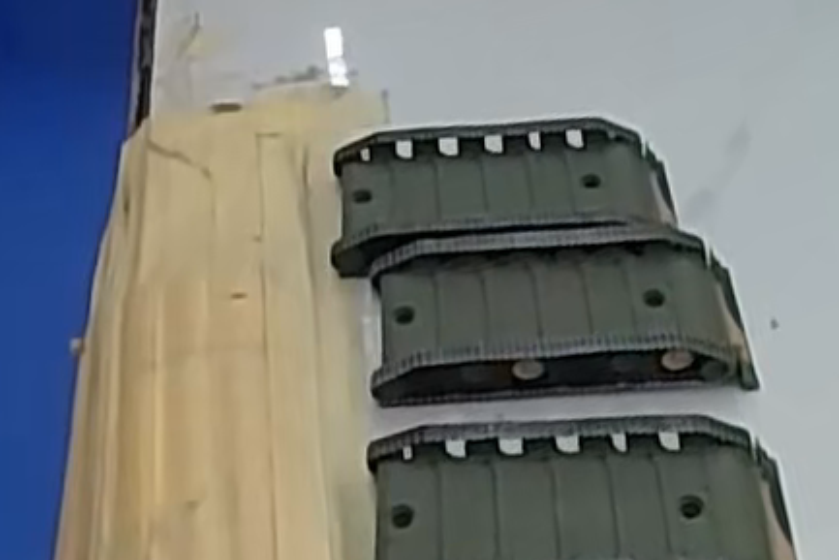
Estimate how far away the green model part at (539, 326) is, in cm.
34.3
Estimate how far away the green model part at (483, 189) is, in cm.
37.5
